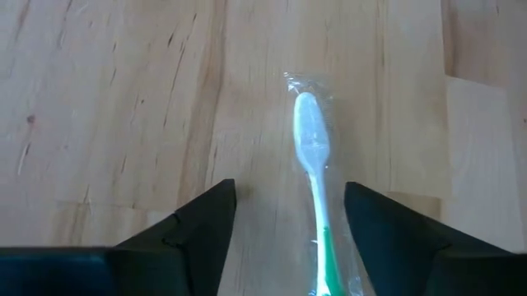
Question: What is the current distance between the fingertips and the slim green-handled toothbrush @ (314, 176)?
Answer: 13 mm

